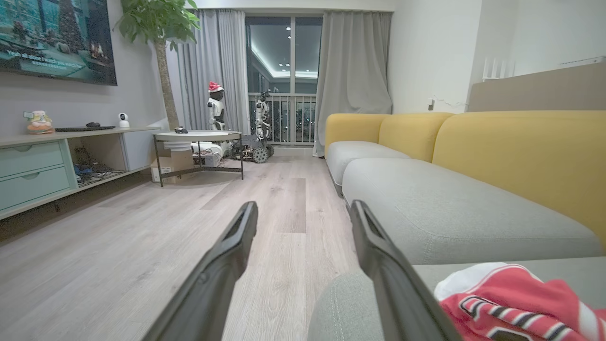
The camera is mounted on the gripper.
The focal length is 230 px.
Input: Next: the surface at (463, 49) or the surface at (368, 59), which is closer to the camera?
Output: surface at (463, 49)
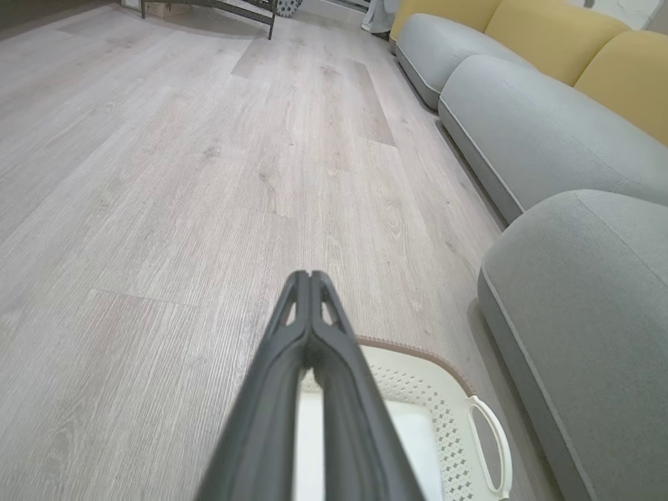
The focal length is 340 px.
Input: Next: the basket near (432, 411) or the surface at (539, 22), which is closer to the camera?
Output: basket near (432, 411)
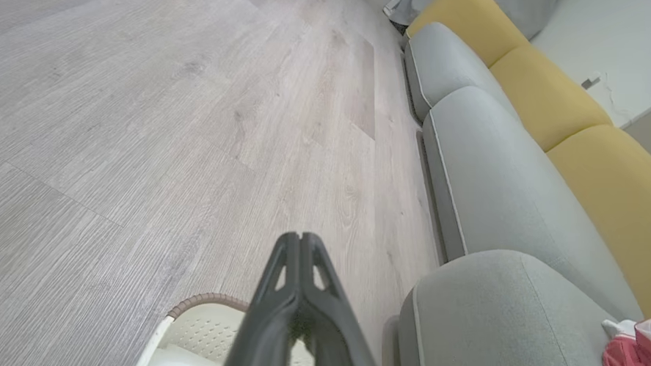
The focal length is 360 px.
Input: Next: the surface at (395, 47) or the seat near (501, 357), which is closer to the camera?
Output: seat near (501, 357)
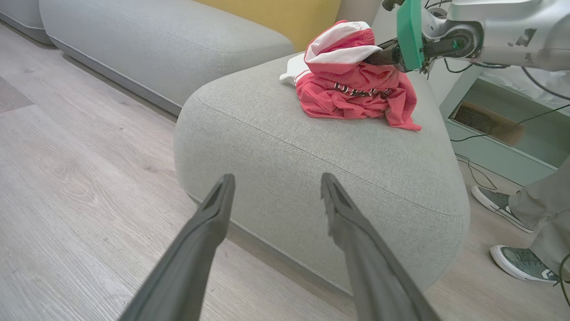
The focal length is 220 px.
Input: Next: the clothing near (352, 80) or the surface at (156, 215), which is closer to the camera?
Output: clothing near (352, 80)
